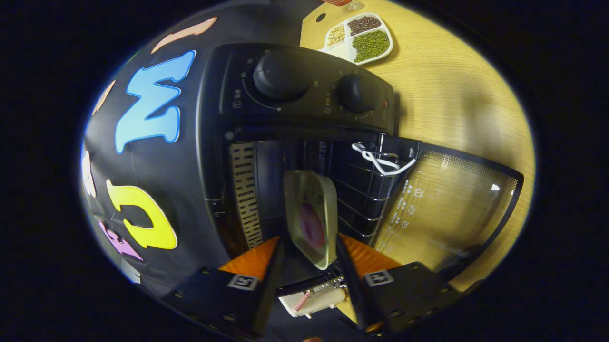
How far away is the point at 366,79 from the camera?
0.088m

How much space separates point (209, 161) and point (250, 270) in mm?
81

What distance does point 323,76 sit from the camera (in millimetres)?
86

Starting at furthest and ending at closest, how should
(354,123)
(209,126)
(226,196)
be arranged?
(354,123) > (226,196) > (209,126)

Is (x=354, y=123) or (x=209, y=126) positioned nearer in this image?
(x=209, y=126)

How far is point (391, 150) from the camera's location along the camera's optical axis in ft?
0.402

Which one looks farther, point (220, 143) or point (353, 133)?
point (353, 133)

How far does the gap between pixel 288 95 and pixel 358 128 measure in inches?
2.66

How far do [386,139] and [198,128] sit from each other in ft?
0.494

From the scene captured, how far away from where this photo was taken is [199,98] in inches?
2.37

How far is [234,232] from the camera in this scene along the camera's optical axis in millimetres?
100

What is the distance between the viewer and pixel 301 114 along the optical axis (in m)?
0.090

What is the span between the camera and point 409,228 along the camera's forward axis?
13.5 centimetres

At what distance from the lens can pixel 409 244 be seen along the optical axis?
132 mm

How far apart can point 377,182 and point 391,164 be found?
0.024 metres

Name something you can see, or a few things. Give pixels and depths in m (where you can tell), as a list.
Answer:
- cream square plate (309, 216)
- black electric oven (295, 90): 0.074 m

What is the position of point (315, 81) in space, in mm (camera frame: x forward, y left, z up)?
(85, -6, 70)

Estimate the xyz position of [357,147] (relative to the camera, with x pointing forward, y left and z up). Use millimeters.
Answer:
(122, -43, 26)
